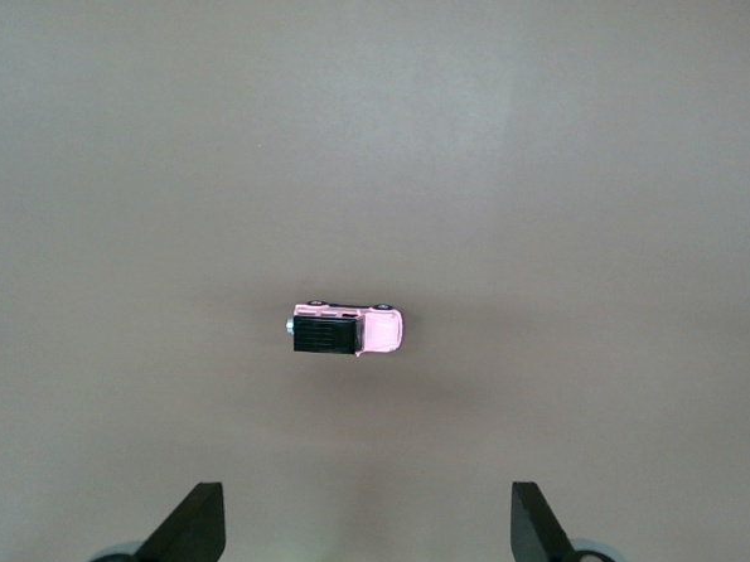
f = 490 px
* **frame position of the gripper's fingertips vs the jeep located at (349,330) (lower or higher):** lower
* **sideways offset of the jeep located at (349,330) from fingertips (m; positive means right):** -0.05
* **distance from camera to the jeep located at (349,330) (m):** 0.55
